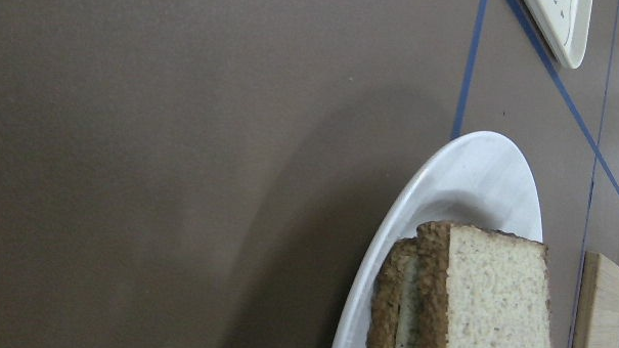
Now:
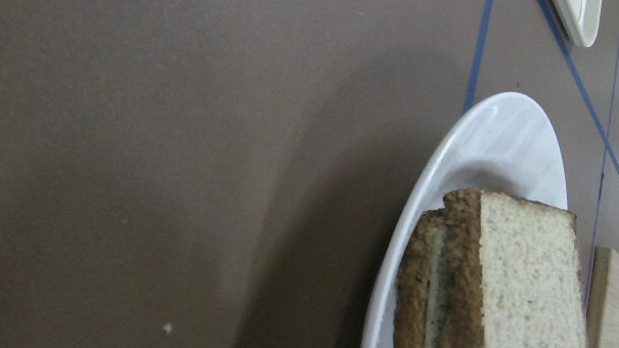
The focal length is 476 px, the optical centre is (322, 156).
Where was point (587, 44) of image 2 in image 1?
[574, 66]
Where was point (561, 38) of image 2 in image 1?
[548, 60]
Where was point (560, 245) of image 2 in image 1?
[530, 275]
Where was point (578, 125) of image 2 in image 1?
[567, 139]
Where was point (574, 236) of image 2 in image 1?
[545, 267]
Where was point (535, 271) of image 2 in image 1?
[503, 300]
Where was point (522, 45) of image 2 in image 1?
[508, 74]
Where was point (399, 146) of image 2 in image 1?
[388, 186]
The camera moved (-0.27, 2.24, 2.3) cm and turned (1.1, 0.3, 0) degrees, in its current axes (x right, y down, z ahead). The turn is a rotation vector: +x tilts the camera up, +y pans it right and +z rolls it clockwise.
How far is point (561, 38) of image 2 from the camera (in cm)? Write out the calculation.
Same point in image 1: (548, 60)
Lens distortion: small
Corrected for the turn = (548, 60) rotated by (-1.1, -0.3, 0) degrees = (544, 70)
Shift in y = 70 − 38 = 32 px
Pixels from centre = 70 − 156 = -86 px
Depth = (focal length × move down − pixels from centre × move ahead) ÷ shift = (476 × 2.24 − (-86) × 2.3) ÷ 32 = (1066.24 − (-197.8)) ÷ 32 = 1264.04 ÷ 32 = 39.5 cm
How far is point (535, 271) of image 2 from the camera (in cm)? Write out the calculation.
Same point in image 1: (503, 300)
Lens distortion: small
Corrected for the turn = (503, 300) rotated by (-1.1, -0.3, 0) degrees = (501, 310)
Shift in y = 310 − 271 = 39 px
Pixels from centre = 310 − 156 = 154 px
Depth = (focal length × move down − pixels from centre × move ahead) ÷ shift = (476 × 2.24 − 154 × 2.3) ÷ 39 = (1066.24 − 354.2) ÷ 39 = 712.04 ÷ 39 = 18.3 cm
